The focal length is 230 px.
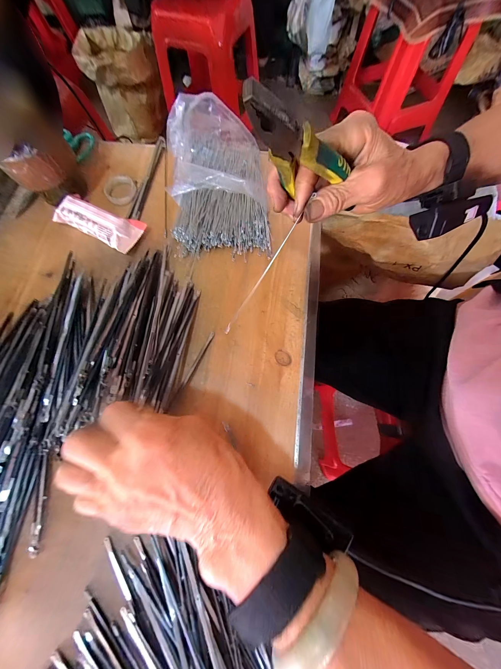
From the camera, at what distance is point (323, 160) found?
169 millimetres

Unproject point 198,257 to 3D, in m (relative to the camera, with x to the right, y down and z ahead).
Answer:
(-0.072, -0.106, 0.320)

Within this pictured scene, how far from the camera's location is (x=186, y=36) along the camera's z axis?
2.789ft

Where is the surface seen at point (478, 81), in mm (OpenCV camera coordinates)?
(1171, -1299, 1195)

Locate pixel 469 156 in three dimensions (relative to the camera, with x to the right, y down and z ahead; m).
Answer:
(0.217, -0.176, 0.230)

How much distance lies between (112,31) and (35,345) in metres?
1.75

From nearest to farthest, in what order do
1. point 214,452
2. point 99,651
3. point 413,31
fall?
point 214,452 < point 99,651 < point 413,31

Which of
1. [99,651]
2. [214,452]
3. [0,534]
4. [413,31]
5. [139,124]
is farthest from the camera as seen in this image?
[139,124]

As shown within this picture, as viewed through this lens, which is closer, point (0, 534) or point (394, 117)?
point (0, 534)

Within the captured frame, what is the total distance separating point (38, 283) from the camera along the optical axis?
317 millimetres

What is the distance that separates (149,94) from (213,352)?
1.62 metres

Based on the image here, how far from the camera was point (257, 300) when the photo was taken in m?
0.30

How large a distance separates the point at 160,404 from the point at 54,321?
0.17 meters

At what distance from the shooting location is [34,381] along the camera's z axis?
0.811ft

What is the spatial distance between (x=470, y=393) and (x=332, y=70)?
2129 millimetres

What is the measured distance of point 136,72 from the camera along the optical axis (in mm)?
1133

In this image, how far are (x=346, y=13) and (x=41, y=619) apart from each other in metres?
2.51

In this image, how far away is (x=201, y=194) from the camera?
1.090 ft

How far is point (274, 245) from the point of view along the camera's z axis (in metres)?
0.32

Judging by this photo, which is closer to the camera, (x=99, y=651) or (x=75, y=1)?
(x=99, y=651)

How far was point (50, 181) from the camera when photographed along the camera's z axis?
31.2cm

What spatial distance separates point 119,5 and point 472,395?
237.7cm
